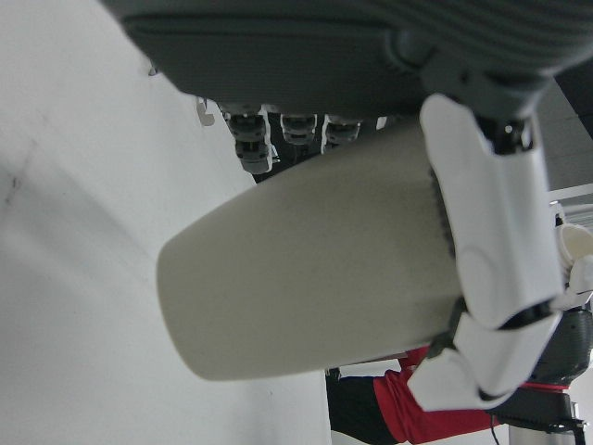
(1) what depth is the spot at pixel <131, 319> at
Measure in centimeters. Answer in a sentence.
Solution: The camera sees the spot at pixel <131, 319> at a depth of 32.4cm.
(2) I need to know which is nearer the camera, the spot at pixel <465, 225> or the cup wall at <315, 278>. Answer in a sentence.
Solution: In the depth comparison of the spot at pixel <465, 225> and the cup wall at <315, 278>, the closer one is the spot at pixel <465, 225>.
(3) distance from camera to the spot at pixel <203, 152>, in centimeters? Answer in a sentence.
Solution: The distance between the lens and the spot at pixel <203, 152> is 59.4cm.
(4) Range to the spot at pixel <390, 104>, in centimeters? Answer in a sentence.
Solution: As far as I can tell, the spot at pixel <390, 104> is 9.5cm from the camera.
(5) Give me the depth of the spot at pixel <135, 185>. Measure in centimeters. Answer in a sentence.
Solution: Along the camera's viewing axis, the spot at pixel <135, 185> is 38.3cm out.
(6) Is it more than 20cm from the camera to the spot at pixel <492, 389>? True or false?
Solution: false
